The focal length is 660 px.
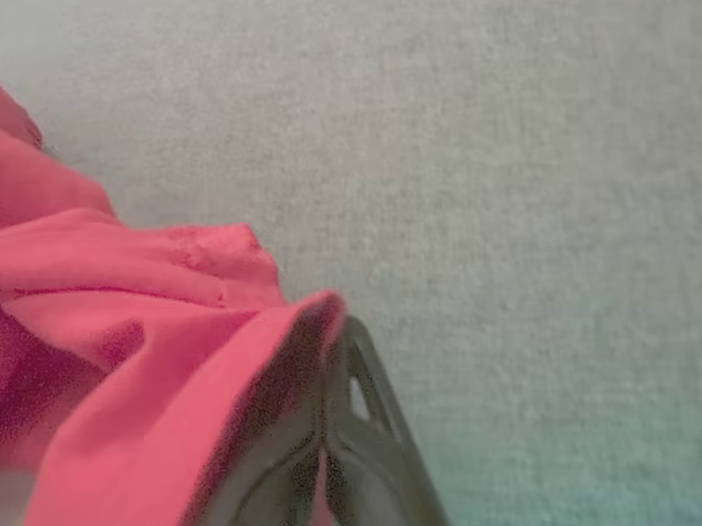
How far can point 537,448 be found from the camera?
0.424 feet

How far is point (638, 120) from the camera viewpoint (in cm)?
17.2

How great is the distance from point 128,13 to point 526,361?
242mm

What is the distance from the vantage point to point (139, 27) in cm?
27.6

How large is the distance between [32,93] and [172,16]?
0.066 meters

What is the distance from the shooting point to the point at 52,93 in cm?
25.6

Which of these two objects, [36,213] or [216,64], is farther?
[216,64]

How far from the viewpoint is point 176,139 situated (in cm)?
21.5

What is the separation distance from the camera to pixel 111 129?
0.746ft

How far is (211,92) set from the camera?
22.7 cm

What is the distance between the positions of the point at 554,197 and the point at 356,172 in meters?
0.054

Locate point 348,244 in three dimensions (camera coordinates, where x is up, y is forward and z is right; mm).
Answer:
(5, 169, -1)

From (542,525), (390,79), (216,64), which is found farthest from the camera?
(216,64)

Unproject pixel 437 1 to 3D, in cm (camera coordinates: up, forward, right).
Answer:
(8.9, 22.8, 2.9)

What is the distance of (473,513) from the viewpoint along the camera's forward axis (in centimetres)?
12.5

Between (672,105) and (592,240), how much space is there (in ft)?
0.159

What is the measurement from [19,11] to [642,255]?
0.329 meters

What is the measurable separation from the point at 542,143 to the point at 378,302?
0.062 m

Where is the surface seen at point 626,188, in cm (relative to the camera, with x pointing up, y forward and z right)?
(1.8, 16.0, 6.5)

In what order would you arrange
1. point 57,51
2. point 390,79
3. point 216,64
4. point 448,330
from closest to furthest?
1. point 448,330
2. point 390,79
3. point 216,64
4. point 57,51

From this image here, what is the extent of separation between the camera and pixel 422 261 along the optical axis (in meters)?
0.161

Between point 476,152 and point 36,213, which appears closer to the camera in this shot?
point 36,213

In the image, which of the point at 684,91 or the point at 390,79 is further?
the point at 390,79
